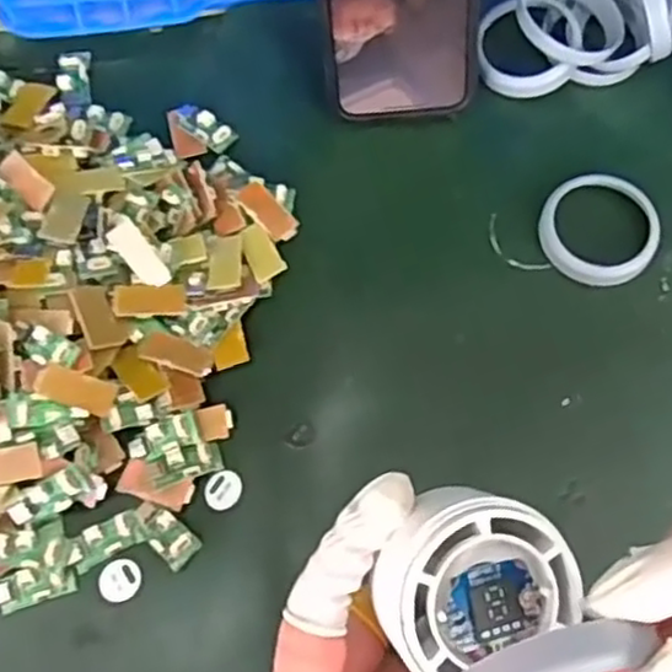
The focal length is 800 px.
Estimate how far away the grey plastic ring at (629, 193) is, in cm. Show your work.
Opposite edges: (537, 230), (661, 230)
Physical span ≈ 6.2 cm
Span in pixels = 661 - 537 = 124 px
Depth = focal length * physical span / span in pixels = 800 * 6.2 / 124 = 40.0 cm
